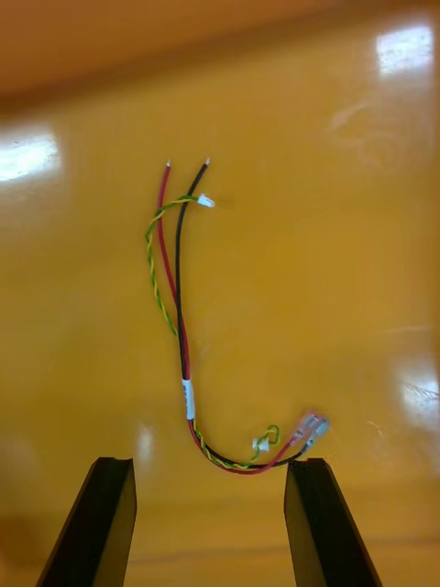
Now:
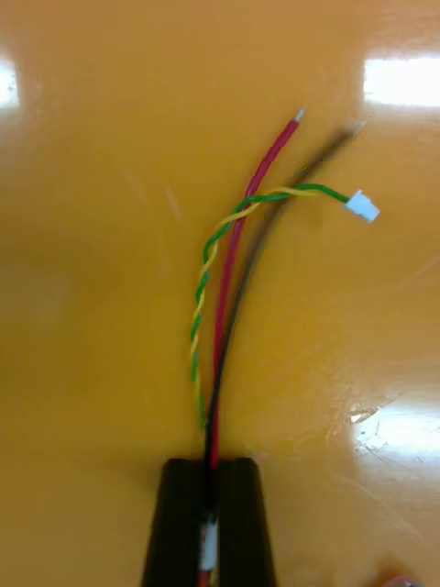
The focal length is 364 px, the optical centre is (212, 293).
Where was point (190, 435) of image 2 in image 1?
[164, 336]
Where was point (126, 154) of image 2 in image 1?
[102, 200]
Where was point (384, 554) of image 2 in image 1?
[293, 396]
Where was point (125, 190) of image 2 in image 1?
[105, 216]
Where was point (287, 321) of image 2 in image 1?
[196, 265]
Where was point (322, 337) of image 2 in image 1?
[217, 271]
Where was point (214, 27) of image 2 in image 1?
[127, 137]
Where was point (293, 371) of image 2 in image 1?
[207, 292]
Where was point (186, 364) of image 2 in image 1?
[152, 297]
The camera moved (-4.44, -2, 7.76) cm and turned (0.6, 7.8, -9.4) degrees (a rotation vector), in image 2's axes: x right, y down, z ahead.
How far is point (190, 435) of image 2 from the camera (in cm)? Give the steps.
Match in image 1: (164, 336)
Lens distortion: small
With the camera's turn undone = (164, 336) rotated by (-0.6, -7.8, 9.4) degrees = (105, 328)
Disparity in y = 328 - 435 = -107 px
Pixels from centre = 328 - 293 = 35 px
Depth = (focal length · move down - pixels from centre · move ahead) / disparity = (364 · (-2) - 35 · 7.76) / (-107) = (-728 - 271.6) / (-107) = -999.6 / (-107) = 9.3 cm
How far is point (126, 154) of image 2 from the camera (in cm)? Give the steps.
Match in image 1: (102, 200)
Lens distortion: small
With the camera's turn undone = (102, 200) rotated by (-0.6, -7.8, 9.4) degrees = (63, 178)
Disparity in x = 63 - 126 = -63 px
Pixels from centre = 63 - 212 = -149 px
Depth = (focal length · move right - pixels from centre · move ahead) / disparity = (364 · (-4.44) - (-149) · 7.76) / (-63) = (-1616.16 - (-1156.24)) / (-63) = -459.92 / (-63) = 7.3 cm
